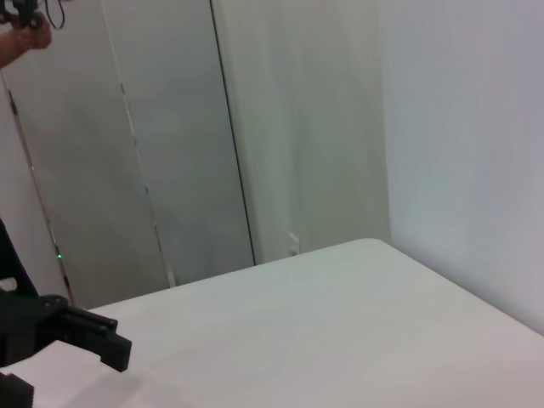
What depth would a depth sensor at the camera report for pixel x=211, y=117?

Pixel x=211, y=117 sits about 5.9 ft away.

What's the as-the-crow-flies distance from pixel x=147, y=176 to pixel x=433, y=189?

It comes to 4.4 ft.

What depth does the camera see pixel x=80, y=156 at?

Somewhere near 5.7 ft.

